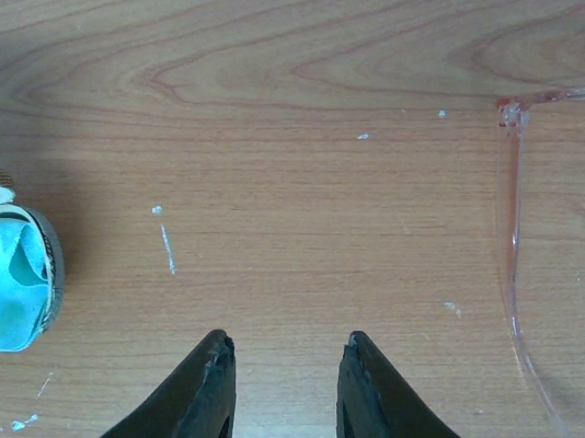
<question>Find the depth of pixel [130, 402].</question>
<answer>8.1 inches</answer>
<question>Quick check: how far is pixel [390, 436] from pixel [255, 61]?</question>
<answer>6.9 inches</answer>
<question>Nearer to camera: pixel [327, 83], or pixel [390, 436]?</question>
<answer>pixel [390, 436]</answer>
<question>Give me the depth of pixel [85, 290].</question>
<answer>8.2 inches</answer>
